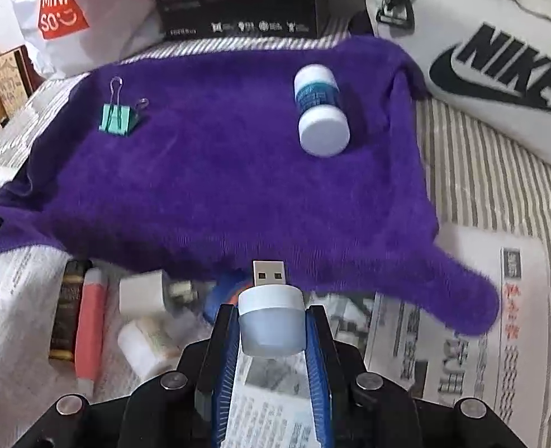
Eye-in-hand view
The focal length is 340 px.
> is pixel (447,223) closer than 130 mm to the camera
Yes or no?
No.
> Looking at this photo, would you say pixel (476,125) is nearer to the camera than pixel (465,347)? Yes or no?
No.
> Depth reading at pixel (503,227) in millimetres?
204 mm.
> From this vantage point, how far off is pixel (284,249) in millimetres?
175 mm.
